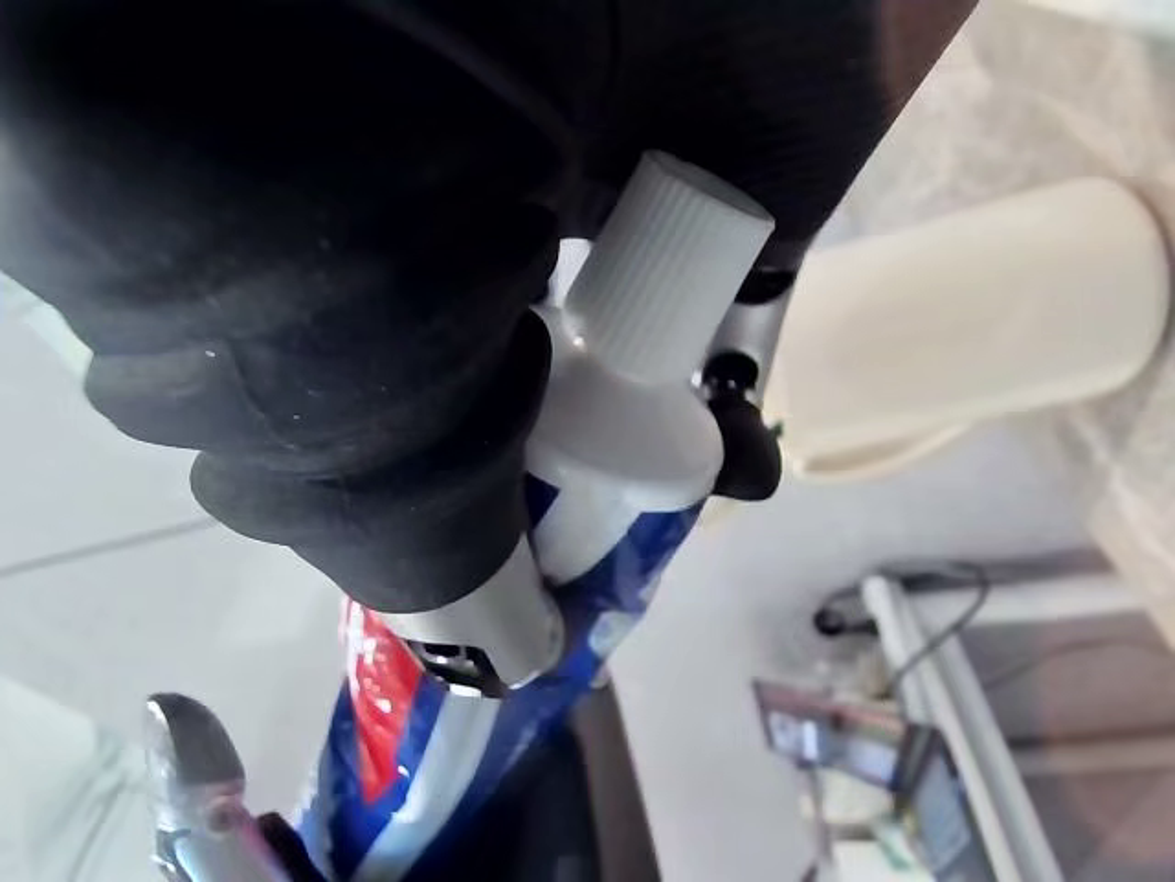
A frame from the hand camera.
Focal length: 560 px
(1) Width of the white ribbed cap please.
Options: 5 cm | 2 cm | 1 cm | 10 cm
Solution: 2 cm
(2) The white ribbed cap — depth?
Options: 4 cm | 2 cm | 8 cm | 15 cm
Solution: 8 cm
